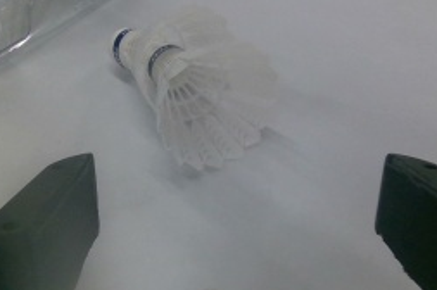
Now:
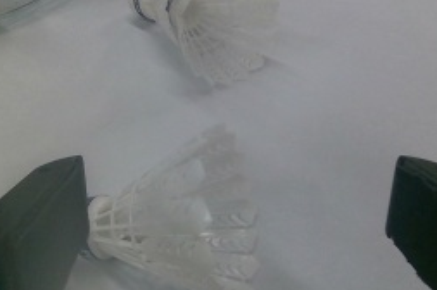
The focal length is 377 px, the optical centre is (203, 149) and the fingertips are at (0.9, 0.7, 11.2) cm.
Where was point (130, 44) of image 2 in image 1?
[112, 101]
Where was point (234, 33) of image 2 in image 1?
[227, 97]
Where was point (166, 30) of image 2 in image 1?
[146, 95]
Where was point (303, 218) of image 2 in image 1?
out of view
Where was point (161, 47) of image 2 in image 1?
[145, 109]
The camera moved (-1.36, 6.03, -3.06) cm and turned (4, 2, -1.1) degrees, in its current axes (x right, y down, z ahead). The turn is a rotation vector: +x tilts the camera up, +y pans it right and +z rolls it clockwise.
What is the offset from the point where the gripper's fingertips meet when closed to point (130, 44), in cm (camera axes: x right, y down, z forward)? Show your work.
In image 1: (112, 101)
Lens distortion: small
Without the rotation = (112, 101) rotated by (-4, -2, 1.1) degrees = (99, 125)
Parallax in y = 125 − 44 = 81 px
Pixels from centre = 125 − 149 = -24 px
Depth = (focal length × move down − pixels from centre × move ahead) / parallax = (377 × 6.03 − (-24) × (-3.06)) / 81 = (2273.31 − 73.44) / 81 = 2199.87 / 81 = 27.2 cm
Right of the camera = (x − centre x) × depth / focal length = (130 − 203) × 27.2 / 377 = -5.3 cm
Down from the camera = (y − centre y) × depth / focal length = (44 − 149) × 27.2 / 377 = -7.6 cm
From the fingertips = (right, down, depth) − fingertips = (-5.3, -7.6, 27.2) − (0.9, 0.7, 11.2) = (-6.2, -8.3, 16.0) cm
Would closing now pinch that exact spot? no
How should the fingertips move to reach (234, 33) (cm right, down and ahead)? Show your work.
In image 1: (227, 97)
Lens distortion: small
Without the rotation = (227, 97) rotated by (-4, -2, 1.1) degrees = (214, 124)
Parallax in y = 124 − 33 = 91 px
Pixels from centre = 124 − 149 = -25 px
Depth = (focal length × move down − pixels from centre × move ahead) / parallax = (377 × 6.03 − (-25) × (-3.06)) / 91 = (2273.31 − 76.5) / 91 = 2196.81 / 91 = 24.1 cm
Right of the camera = (x − centre x) × depth / focal length = (234 − 203) × 24.1 / 377 = 2.0 cm
Down from the camera = (y − centre y) × depth / focal length = (33 − 149) × 24.1 / 377 = -7.4 cm
From the fingertips = (right, down, depth) − fingertips = (2.0, -7.4, 24.1) − (0.9, 0.7, 11.2) = (1.1, -8.1, 12.9) cm
Would closing now pinch that exact spot? no
